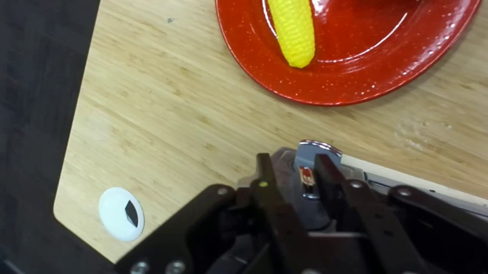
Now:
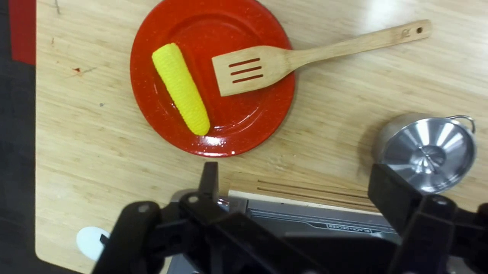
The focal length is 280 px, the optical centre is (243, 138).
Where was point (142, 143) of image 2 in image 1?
[208, 78]
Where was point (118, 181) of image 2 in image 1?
[166, 131]
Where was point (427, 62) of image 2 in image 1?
out of view
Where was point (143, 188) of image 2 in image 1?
[194, 145]
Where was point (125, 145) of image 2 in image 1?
[186, 80]
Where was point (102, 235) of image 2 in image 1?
[129, 202]
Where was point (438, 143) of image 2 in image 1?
out of view
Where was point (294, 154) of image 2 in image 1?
[448, 124]
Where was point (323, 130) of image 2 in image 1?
out of view
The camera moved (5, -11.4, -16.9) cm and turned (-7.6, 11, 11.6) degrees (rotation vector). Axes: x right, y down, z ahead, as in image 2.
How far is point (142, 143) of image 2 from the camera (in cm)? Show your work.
In image 1: (208, 78)
Lens distortion: small
Corrected for the turn = (208, 78) rotated by (7.6, -11, -11.6) degrees = (133, 49)
Parallax in y = 49 - 143 = -94 px
Pixels from centre = 49 - 138 = -89 px
Depth = (focal length · move down - pixels from centre · move ahead) / parallax = (280 · (-11.4) - (-89) · (-16.9)) / (-94) = (-3192 - 1504.1) / (-94) = -4696.1 / (-94) = 50.0 cm
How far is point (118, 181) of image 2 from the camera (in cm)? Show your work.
In image 1: (166, 131)
Lens distortion: small
Corrected for the turn = (166, 131) rotated by (7.6, -11, -11.6) degrees = (100, 115)
Parallax in y = 115 - 181 = -66 px
Pixels from centre = 115 - 138 = -23 px
Depth = (focal length · move down - pixels from centre · move ahead) / parallax = (280 · (-11.4) - (-23) · (-16.9)) / (-66) = (-3192 - 388.7) / (-66) = -3580.7 / (-66) = 54.3 cm
